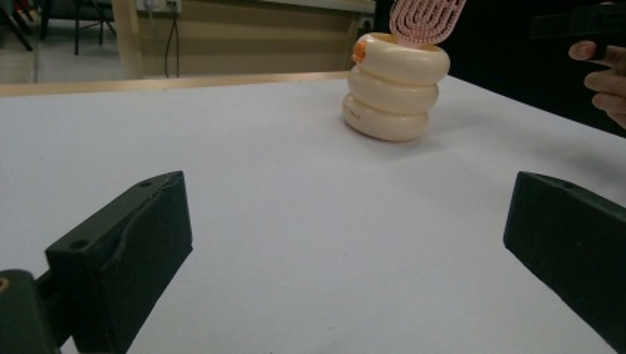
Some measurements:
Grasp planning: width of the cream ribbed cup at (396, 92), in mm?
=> 97
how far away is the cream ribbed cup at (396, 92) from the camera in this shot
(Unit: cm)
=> 32.6
